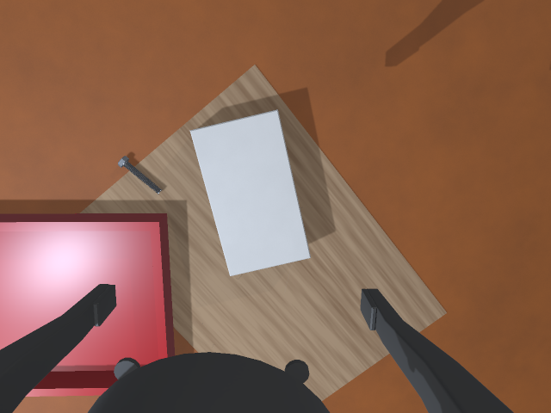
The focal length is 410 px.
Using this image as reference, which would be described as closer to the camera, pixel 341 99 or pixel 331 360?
pixel 341 99

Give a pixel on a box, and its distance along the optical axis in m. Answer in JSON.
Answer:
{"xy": [251, 192], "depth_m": 0.329}

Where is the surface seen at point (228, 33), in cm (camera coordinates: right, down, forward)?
(-3.8, -14.2, 33.4)

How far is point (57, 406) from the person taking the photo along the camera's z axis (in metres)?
0.41

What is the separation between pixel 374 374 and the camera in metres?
0.41

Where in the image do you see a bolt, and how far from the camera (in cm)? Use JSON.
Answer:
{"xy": [138, 174], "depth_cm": 35.0}

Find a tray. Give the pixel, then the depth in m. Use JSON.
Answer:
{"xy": [73, 271], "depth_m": 0.372}

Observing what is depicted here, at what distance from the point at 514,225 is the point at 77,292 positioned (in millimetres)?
411

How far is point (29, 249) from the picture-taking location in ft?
1.20

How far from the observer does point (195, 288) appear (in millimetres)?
383

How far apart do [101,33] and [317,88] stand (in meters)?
0.18

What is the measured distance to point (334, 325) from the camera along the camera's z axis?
1.301 feet

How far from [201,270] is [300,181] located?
124 mm

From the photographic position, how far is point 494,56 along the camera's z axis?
0.34 metres

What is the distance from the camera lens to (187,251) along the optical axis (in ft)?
1.23

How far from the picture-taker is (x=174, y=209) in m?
0.36

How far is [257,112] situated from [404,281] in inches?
8.25

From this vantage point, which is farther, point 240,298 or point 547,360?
point 547,360

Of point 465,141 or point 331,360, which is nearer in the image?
point 465,141

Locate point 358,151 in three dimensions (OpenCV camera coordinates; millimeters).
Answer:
(73, -49, 359)
